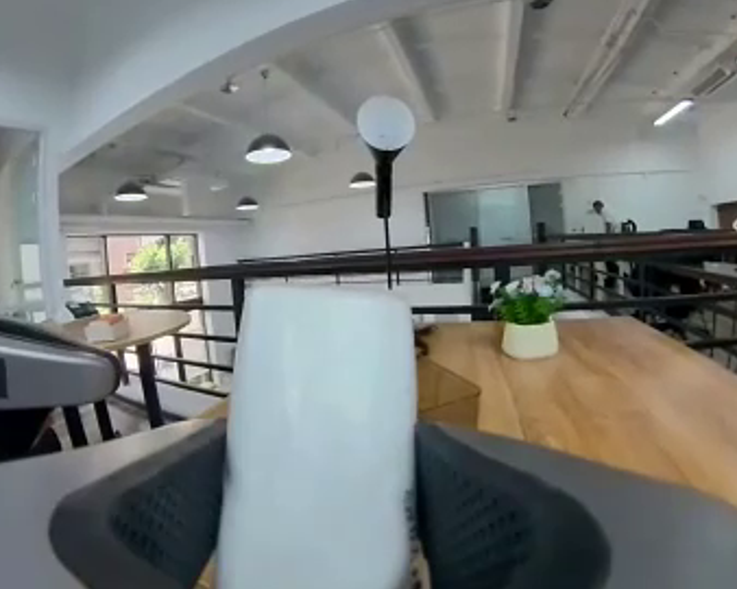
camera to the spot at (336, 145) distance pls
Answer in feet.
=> 20.2 ft.
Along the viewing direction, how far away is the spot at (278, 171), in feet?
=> Estimated at 21.3 ft.
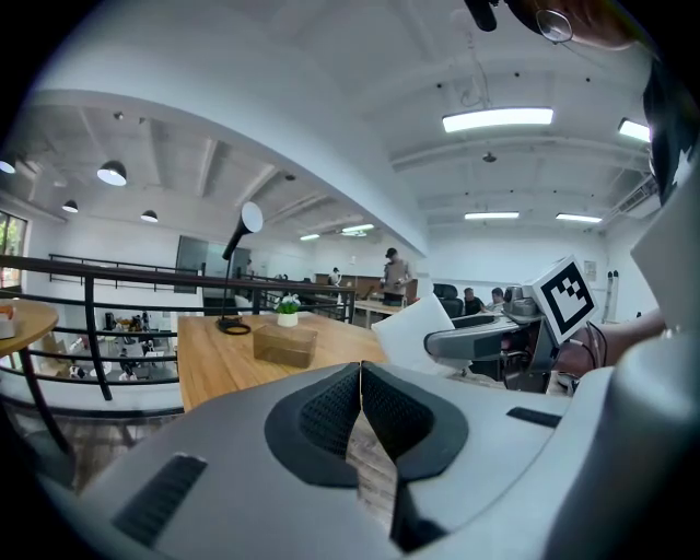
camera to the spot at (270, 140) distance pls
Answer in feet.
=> 3.7 ft.
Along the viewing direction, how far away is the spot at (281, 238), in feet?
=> Estimated at 19.8 ft.
